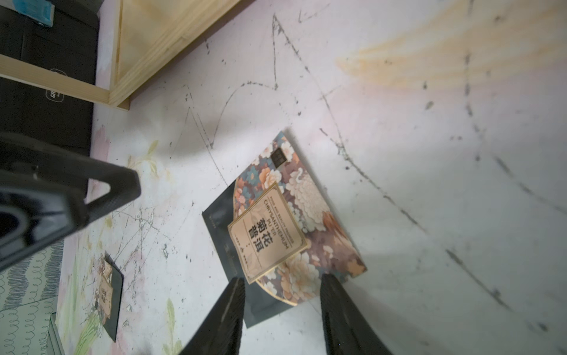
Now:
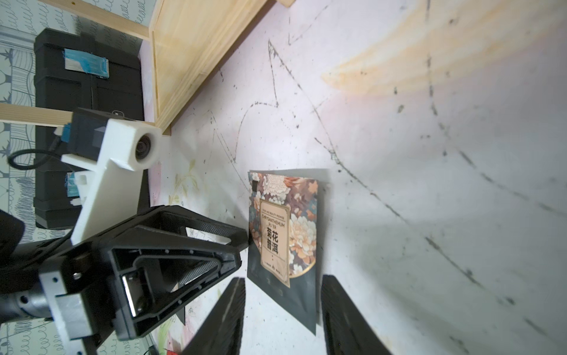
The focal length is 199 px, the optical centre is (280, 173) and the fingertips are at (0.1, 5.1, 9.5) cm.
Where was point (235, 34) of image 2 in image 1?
[232, 0]
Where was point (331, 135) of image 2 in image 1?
[341, 127]
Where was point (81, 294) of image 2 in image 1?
out of view
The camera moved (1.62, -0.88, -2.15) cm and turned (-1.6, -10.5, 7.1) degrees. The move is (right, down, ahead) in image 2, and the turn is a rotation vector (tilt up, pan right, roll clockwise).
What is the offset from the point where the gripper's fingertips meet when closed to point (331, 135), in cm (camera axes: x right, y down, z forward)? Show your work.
Match in image 1: (341, 127)
Lens distortion: small
Without the rotation = (341, 127) rotated by (1.6, 10.5, -7.1) degrees = (377, 107)
Shift in x = 377 - 331 = 46 px
Pixels from centre = 377 - 280 = 97 px
Depth = (focal length * move right - pixels from centre * move ahead) / shift = (199 * 1.62 - 97 * (-2.15)) / 46 = (322.38 - (-208.55)) / 46 = 530.93 / 46 = 11.5 cm
Right of the camera ≈ 3.0 cm
Down from the camera ≈ -2.0 cm
Offset = (right, down, depth) - fingertips = (3.0, -2.0, 11.5) - (0.1, 5.1, 9.5) = (2.9, -7.1, 2.0) cm
Is that point where the fingertips would close? no
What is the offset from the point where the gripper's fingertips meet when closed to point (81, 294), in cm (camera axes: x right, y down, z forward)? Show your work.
Match in image 1: out of view, so can't triangulate
Depth by eye ≈ 11.7 cm
Right of the camera ≈ -11.8 cm
Down from the camera ≈ 6.7 cm
Offset = (right, down, depth) - fingertips = (-11.8, 6.7, 11.7) - (0.1, 5.1, 9.5) = (-11.9, 1.6, 2.2) cm
Is that point where the fingertips would close? no
